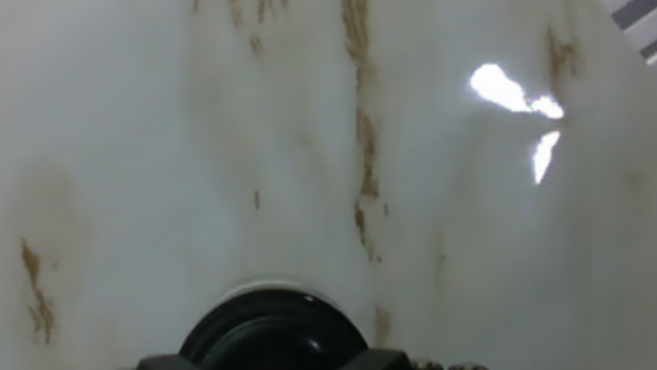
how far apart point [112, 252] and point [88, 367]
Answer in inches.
About 2.0 in apart.
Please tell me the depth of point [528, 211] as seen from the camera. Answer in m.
That's 0.374 m.
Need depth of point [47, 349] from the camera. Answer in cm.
Close to 35.0 cm.
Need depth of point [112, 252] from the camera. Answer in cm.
About 35.6 cm.
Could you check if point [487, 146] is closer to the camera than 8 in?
No
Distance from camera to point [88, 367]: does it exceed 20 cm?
Yes
